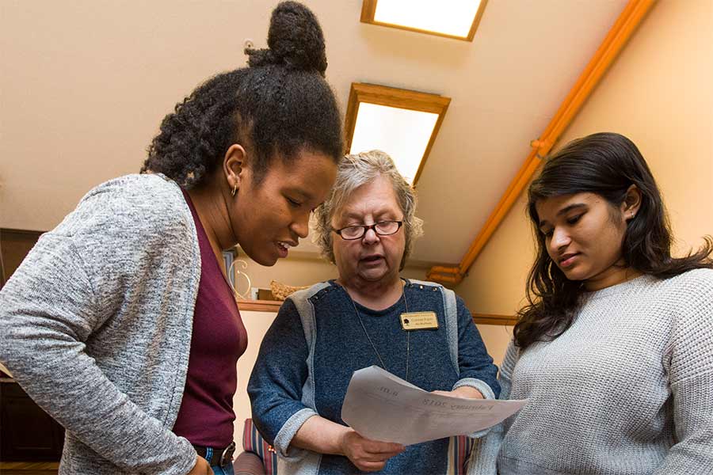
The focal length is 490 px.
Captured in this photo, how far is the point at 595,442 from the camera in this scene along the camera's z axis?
38.7 inches

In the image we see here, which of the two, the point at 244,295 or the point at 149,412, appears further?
the point at 244,295

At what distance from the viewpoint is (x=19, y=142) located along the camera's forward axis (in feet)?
8.08

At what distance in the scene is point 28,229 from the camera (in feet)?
10.0

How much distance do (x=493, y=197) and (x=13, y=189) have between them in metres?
2.79

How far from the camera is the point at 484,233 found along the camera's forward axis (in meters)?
3.26

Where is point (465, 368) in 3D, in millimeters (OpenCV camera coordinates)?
(267, 321, 1198)

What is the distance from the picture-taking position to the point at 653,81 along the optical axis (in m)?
2.01

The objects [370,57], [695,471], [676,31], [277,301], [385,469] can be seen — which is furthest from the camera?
[277,301]

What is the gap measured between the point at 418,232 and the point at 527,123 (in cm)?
151

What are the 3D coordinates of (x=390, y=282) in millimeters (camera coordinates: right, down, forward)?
(91, 118, 1293)

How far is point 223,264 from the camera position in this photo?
2.89 ft

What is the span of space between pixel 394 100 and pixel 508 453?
5.73 ft

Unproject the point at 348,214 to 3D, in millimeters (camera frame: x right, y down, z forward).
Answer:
(-21, -58, 1259)

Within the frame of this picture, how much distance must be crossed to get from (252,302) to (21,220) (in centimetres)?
159

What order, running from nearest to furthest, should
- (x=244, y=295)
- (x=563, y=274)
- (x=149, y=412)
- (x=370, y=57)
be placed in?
(x=149, y=412)
(x=563, y=274)
(x=370, y=57)
(x=244, y=295)

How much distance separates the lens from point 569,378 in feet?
3.44

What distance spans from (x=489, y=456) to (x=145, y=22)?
2069 millimetres

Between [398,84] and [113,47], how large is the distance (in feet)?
4.23

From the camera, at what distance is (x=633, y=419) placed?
96cm

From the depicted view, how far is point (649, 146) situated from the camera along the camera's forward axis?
203cm

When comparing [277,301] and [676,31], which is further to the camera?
[277,301]
